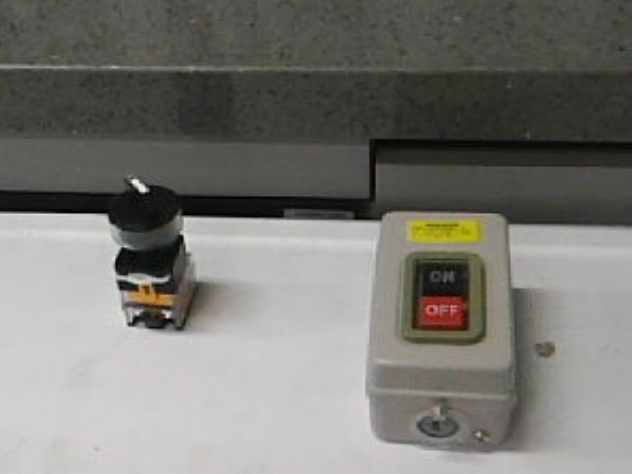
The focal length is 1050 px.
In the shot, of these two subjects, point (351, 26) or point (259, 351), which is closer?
point (259, 351)

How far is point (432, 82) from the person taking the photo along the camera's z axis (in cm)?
50.5

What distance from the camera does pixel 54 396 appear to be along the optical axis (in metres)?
0.476

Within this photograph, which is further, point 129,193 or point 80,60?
point 80,60

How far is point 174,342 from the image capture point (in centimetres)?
50.1

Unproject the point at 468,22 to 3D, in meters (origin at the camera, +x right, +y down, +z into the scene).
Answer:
(0.075, -0.106, 0.538)

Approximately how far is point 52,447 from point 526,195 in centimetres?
27.0

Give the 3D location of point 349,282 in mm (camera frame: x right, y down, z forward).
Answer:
(16, 23, 530)

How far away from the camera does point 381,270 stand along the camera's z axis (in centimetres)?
46.3

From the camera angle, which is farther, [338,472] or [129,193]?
[129,193]

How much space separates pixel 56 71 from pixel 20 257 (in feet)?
0.341

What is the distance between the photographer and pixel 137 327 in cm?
50.9

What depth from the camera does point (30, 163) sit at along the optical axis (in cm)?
57.4

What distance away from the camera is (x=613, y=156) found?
0.534 m

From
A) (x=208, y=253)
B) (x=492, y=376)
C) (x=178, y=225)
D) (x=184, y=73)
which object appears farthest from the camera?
(x=208, y=253)

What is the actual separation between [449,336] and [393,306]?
0.100ft

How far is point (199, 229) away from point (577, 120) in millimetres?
199

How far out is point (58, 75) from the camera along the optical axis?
0.520 m

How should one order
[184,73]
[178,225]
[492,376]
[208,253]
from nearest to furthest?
[492,376] < [178,225] < [184,73] < [208,253]

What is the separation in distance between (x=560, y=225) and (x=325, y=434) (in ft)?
0.615

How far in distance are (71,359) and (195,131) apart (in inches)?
5.20

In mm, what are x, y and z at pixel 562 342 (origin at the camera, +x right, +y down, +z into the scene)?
(112, 49, 493)

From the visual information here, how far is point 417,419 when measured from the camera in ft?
1.417
